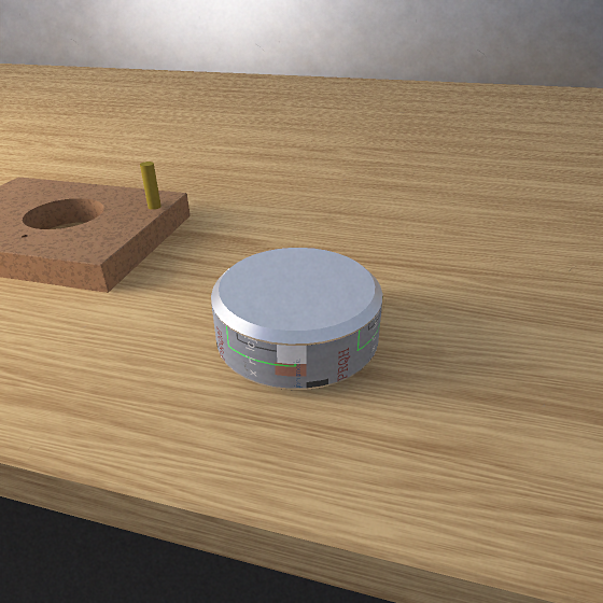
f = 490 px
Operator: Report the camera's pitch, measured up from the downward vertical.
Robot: Roughly 56 degrees.
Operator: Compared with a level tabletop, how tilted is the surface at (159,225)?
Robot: Roughly 89 degrees.
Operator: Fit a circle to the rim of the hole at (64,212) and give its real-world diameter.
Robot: Roughly 5.5 centimetres.
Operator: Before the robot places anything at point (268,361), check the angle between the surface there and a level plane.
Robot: Roughly 90 degrees.
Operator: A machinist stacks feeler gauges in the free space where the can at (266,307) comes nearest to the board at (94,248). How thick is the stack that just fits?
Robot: Roughly 8.3 centimetres.
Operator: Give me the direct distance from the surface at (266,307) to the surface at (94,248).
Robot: Roughly 14.5 centimetres.
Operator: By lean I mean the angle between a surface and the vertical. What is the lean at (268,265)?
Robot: Roughly 90 degrees.
